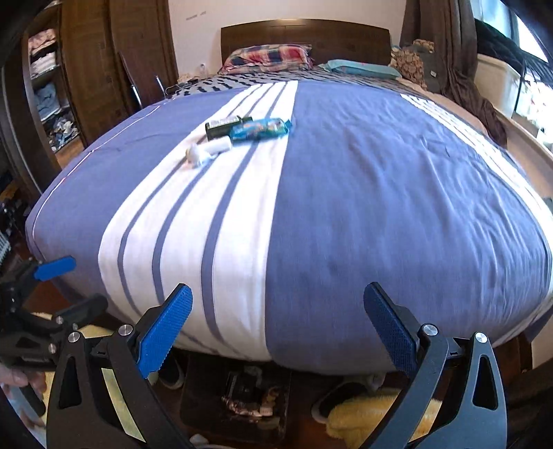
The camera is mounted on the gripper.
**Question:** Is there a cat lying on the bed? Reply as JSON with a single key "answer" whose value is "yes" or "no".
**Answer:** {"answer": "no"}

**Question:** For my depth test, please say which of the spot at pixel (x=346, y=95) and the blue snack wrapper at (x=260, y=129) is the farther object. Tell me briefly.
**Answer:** The spot at pixel (x=346, y=95) is further.

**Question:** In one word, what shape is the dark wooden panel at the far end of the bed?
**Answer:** Rectangular

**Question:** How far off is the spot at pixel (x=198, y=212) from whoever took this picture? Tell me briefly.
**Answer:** I'd say 8 in.

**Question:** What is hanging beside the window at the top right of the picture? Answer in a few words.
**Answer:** A brown curtain

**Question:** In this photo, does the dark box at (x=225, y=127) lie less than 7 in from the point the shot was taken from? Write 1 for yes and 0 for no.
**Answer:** 0

